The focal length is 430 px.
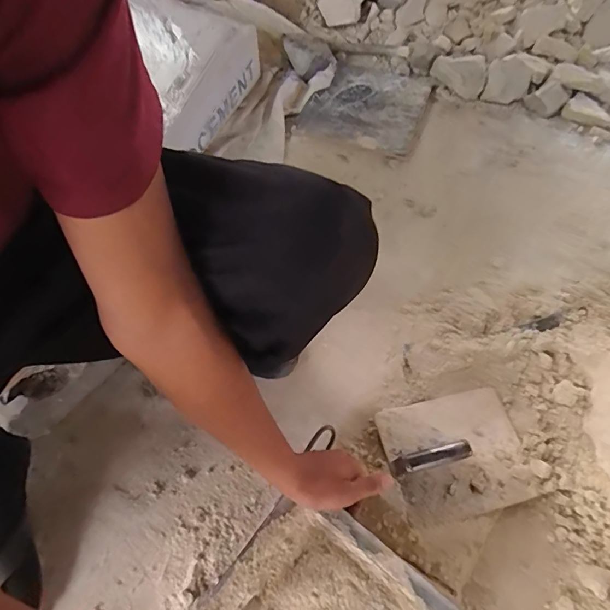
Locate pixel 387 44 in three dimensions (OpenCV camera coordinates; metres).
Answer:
(0.188, -0.594, 0.982)

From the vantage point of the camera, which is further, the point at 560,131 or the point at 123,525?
the point at 560,131

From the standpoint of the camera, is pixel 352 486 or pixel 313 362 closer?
pixel 352 486

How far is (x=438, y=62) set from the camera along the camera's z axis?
3.025 feet

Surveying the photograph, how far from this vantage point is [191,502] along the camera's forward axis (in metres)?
0.61

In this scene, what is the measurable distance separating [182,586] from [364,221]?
0.53m

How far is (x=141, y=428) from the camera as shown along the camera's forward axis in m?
0.65

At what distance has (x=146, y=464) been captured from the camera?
63.0cm

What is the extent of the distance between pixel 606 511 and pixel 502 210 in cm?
53.4

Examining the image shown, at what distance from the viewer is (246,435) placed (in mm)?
389

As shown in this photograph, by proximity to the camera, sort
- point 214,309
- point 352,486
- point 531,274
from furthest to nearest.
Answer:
point 531,274 → point 352,486 → point 214,309

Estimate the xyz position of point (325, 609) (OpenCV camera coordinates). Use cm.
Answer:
(2.2, 32.1, 45.5)

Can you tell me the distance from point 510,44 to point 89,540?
4.028 feet

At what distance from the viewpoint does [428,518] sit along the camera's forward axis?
588mm

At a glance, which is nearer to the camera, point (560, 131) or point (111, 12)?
point (111, 12)

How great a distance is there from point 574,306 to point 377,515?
46.9cm

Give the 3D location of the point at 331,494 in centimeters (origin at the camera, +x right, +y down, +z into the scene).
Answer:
(2.9, 20.8, 47.3)

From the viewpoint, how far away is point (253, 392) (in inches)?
15.51

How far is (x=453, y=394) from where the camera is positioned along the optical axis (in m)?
0.67

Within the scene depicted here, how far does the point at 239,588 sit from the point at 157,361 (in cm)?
29.4

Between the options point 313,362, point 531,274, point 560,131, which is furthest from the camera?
point 560,131

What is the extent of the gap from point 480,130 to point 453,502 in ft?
2.41

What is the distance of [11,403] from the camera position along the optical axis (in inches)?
22.04
